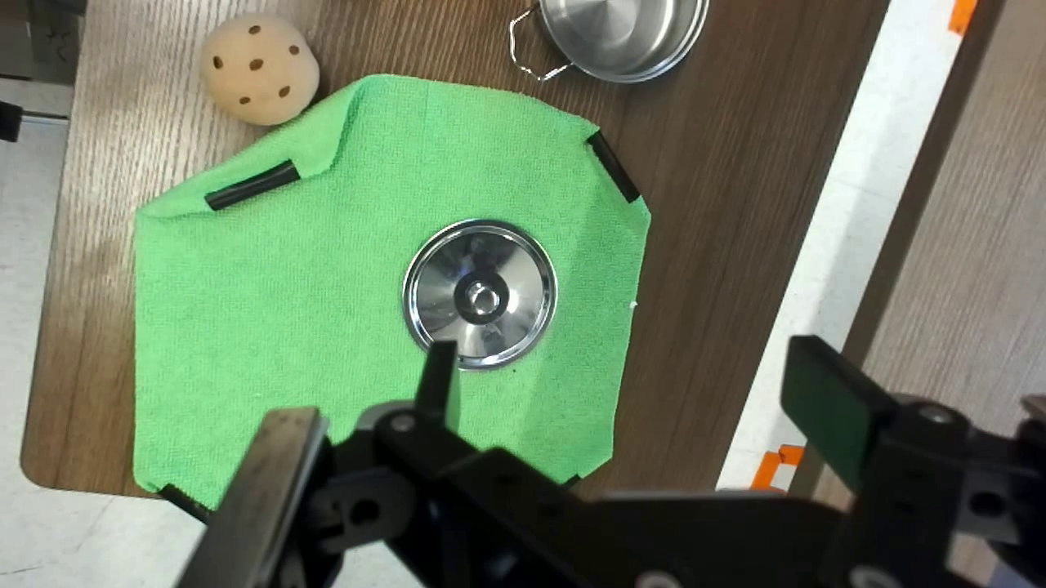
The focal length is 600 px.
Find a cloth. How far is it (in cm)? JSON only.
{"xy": [277, 302], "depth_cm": 34.8}
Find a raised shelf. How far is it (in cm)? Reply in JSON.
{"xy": [963, 261], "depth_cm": 39.9}
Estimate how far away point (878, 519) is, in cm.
8.1
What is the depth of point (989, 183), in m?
0.388
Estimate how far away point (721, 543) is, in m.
0.086
